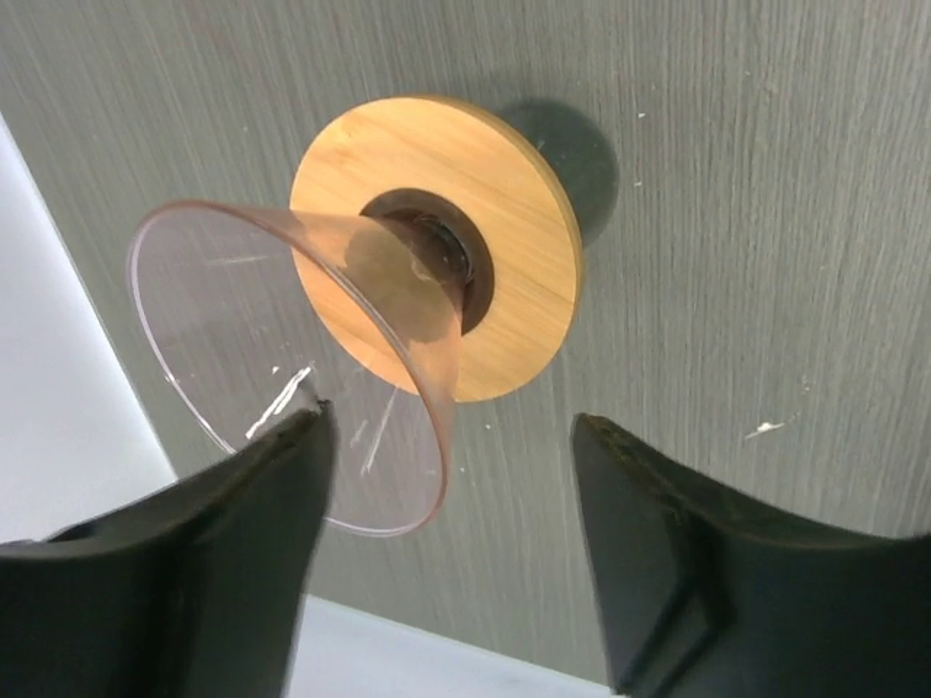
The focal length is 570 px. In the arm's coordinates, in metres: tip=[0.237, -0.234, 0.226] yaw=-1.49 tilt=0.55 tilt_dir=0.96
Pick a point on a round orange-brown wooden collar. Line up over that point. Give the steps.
Round orange-brown wooden collar: at (441, 146)
Where the gripper would land: (538, 315)
Offset right in the image ~ -0.037 m
Offset up in the image ~ 0.055 m
Image right, in the arm's axes = (cos(yaw), sin(yaw)) = (cos(-1.49), sin(-1.49)) = (0.081, -0.997)
Image up, in the arm's axes = (-sin(yaw), cos(yaw)) = (0.997, 0.081)
Move = offset right * image right + offset up * image up = -0.037 * (0.081, -0.997) + 0.055 * (0.997, 0.081) = (0.052, 0.041) m
New position = tip + move = (0.237, -0.234) + (0.052, 0.041) = (0.289, -0.193) m
Length of the move = sqrt(0.052**2 + 0.041**2) = 0.066 m
Lined up already (within 0.02 m)? 0.066 >= 0.02, so no
